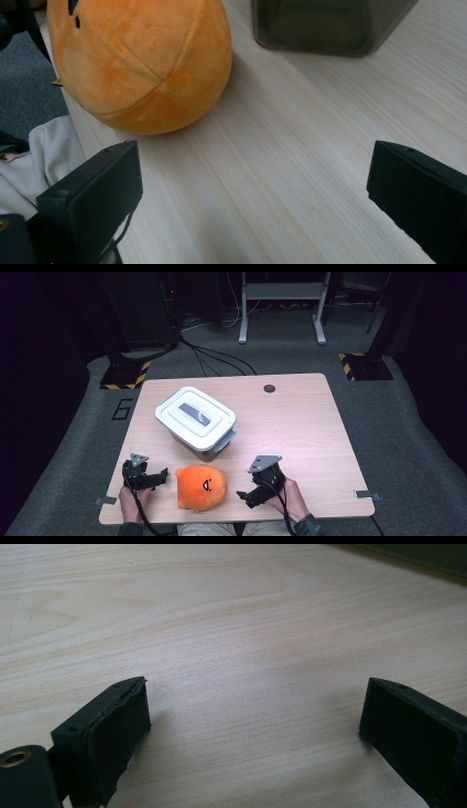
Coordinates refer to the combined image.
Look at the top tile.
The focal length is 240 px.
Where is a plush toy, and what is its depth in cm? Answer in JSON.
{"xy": [140, 61], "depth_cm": 11.3}
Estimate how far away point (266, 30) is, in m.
0.221
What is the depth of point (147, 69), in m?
0.115
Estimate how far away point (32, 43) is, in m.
1.114
